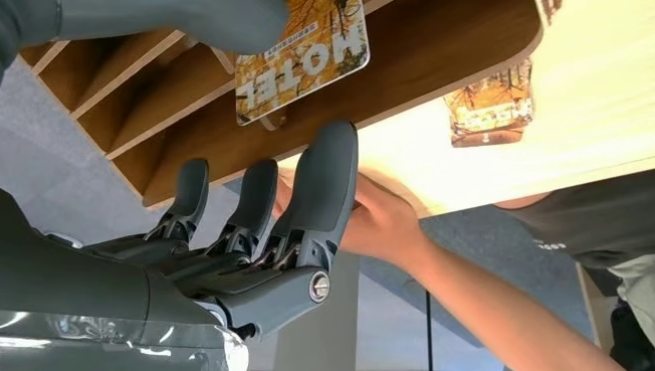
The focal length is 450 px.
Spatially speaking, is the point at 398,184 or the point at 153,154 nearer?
the point at 153,154

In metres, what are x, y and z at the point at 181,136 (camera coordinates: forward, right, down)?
(0.245, -0.082, -0.028)

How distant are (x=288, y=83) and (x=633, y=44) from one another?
0.850 feet

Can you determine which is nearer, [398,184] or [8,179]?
[398,184]

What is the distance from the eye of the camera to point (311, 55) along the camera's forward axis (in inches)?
5.64

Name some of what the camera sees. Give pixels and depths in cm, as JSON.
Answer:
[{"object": "wooden slotted holder", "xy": [430, 35], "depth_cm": 15.5}]

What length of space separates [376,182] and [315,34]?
0.314m

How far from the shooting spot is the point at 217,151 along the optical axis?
21.4 centimetres

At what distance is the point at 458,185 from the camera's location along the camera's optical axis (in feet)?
1.455

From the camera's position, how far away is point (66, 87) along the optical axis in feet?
0.671

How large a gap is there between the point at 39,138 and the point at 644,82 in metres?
1.856

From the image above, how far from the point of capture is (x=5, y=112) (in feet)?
4.929

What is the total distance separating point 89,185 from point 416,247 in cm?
183.6

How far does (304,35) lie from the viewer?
0.147 meters

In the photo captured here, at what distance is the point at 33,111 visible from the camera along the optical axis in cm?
150.9

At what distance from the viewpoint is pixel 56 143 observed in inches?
65.32

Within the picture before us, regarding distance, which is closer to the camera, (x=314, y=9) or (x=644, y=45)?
(x=314, y=9)

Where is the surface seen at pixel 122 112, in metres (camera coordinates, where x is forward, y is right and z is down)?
(0.232, -0.110, -0.039)
